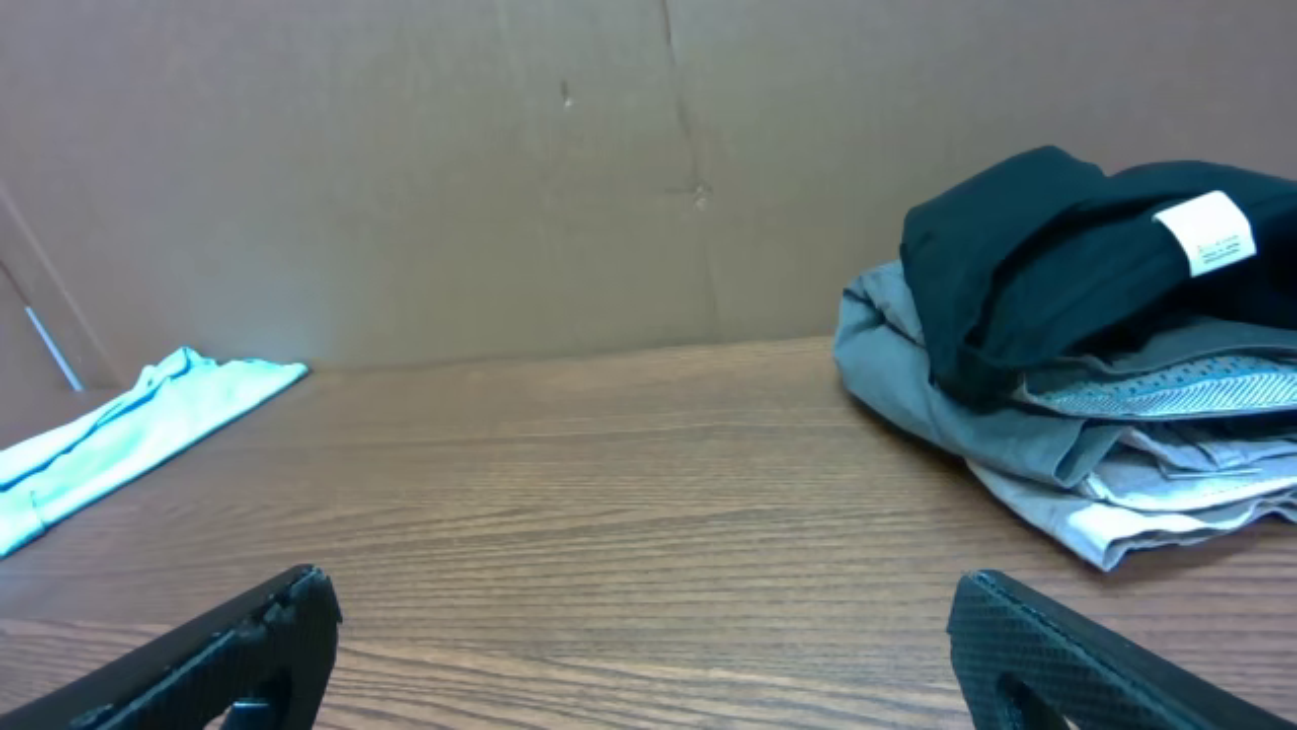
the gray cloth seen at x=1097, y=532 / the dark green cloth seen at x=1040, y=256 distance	14 cm
